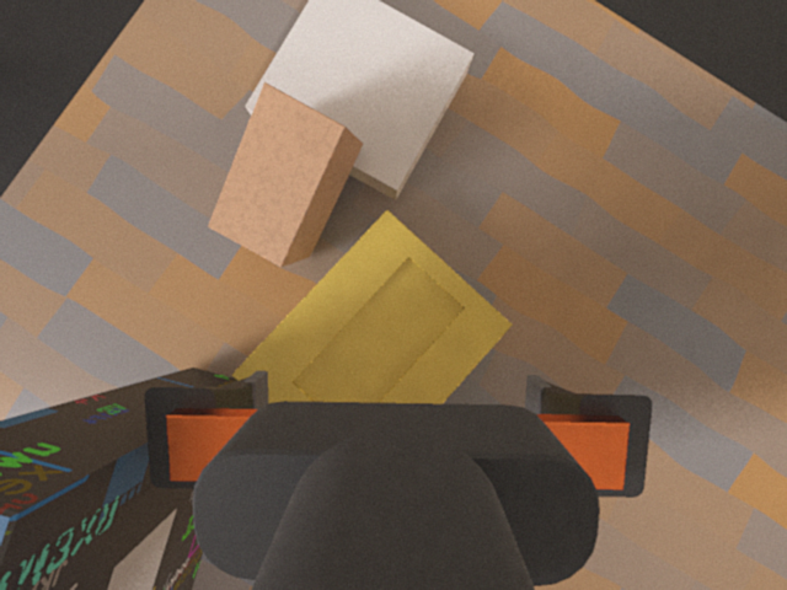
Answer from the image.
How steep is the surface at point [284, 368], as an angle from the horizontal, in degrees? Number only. 0
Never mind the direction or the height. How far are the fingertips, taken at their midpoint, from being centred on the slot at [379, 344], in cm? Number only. 1.7
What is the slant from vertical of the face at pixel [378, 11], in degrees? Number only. 90
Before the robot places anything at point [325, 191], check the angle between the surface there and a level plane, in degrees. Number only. 90
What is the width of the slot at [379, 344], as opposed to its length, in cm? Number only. 4.1
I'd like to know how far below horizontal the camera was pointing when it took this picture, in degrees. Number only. 86
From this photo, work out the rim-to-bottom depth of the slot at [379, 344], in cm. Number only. 0.3
